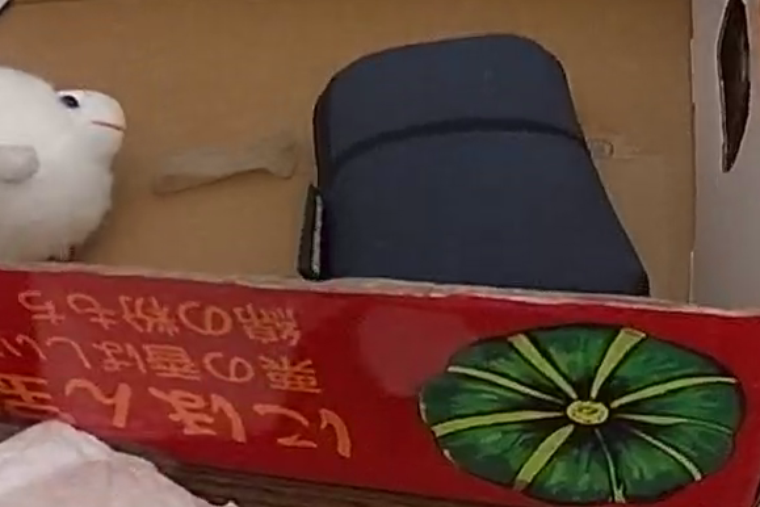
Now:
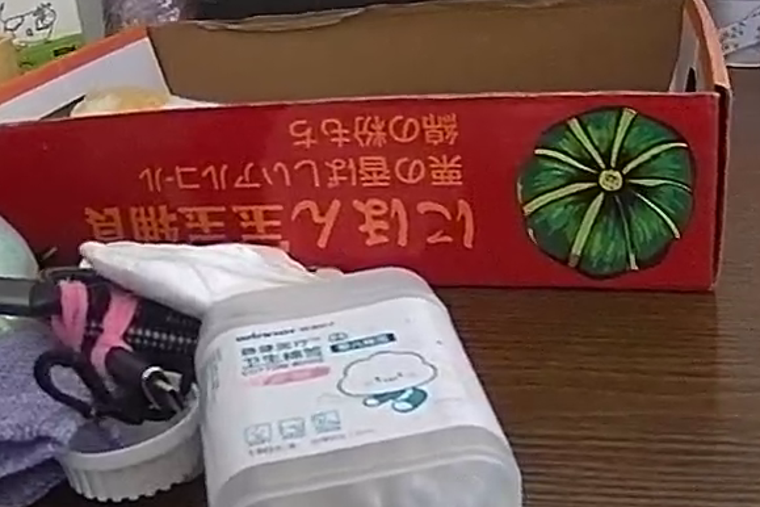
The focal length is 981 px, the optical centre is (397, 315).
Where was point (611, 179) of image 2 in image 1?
[588, 411]
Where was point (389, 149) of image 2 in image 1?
[187, 340]
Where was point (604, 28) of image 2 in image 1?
out of view
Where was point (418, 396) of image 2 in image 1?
out of view
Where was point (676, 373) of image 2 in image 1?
out of view
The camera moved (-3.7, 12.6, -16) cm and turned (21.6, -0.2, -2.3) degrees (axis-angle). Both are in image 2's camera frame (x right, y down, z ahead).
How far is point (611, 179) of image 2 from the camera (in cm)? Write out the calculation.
Match in image 1: (588, 411)
Lens distortion: small
With the camera's turn undone = (588, 411) rotated by (-21.6, 0.2, 2.3) degrees = (602, 828)
Disparity in y = 828 − 179 = 649 px
Pixels from centre = 828 − 315 = 513 px
Depth = (focal length × move down − pixels from centre × move ahead) ÷ disparity = (981 × 12.6 − 513 × (-16)) ÷ 649 = (12360.6 − (-8208)) ÷ 649 = 20568.6 ÷ 649 = 31.7 cm
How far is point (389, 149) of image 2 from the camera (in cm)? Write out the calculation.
Match in image 1: (187, 340)
Lens distortion: small
With the camera's turn undone = (187, 340) rotated by (-21.6, 0.2, 2.3) degrees = (164, 723)
Disparity in y = 723 − 149 = 574 px
Pixels from centre = 723 − 315 = 408 px
Depth = (focal length × move down − pixels from centre × move ahead) ÷ disparity = (981 × 12.6 − 408 × (-16)) ÷ 574 = (12360.6 − (-6528)) ÷ 574 = 18888.6 ÷ 574 = 32.9 cm
